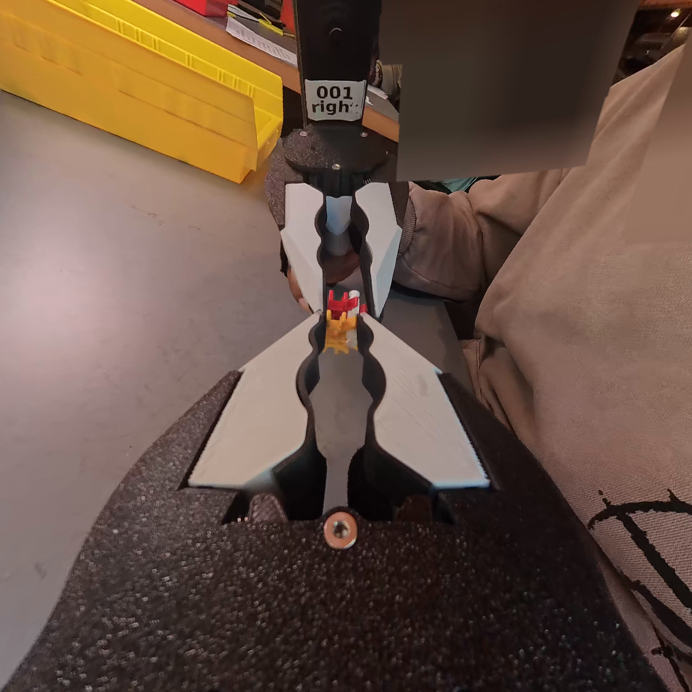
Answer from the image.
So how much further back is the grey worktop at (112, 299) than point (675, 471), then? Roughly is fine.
It's 6 centimeters farther away.
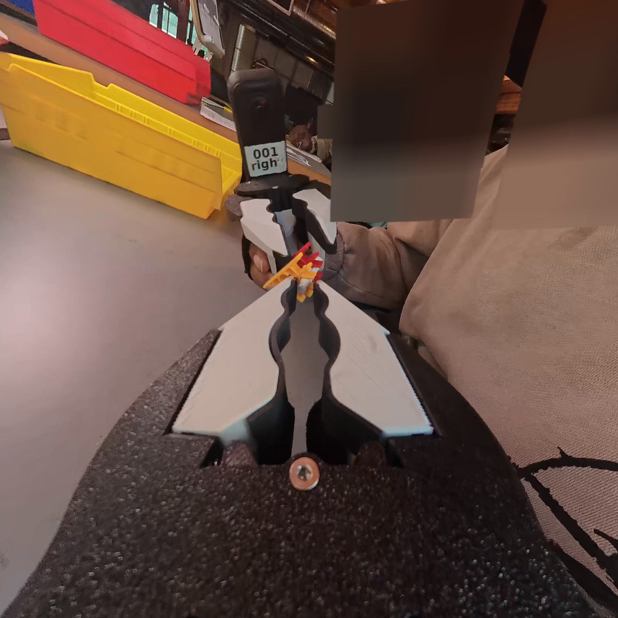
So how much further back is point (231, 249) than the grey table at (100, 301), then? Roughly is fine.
It's 17 centimeters farther away.
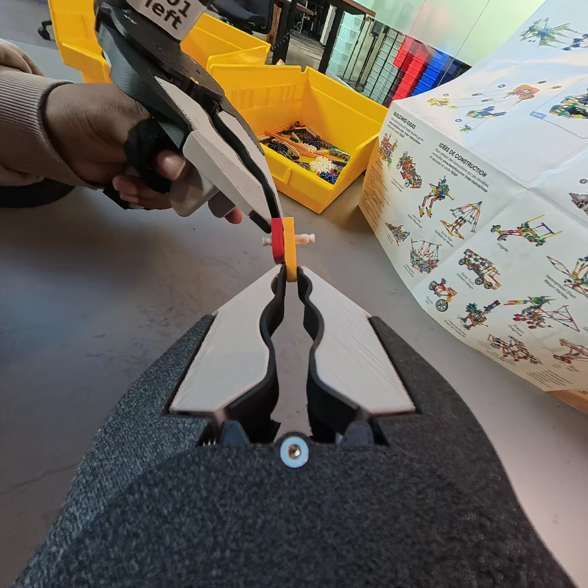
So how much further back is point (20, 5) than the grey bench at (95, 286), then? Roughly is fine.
It's 201 centimeters farther away.
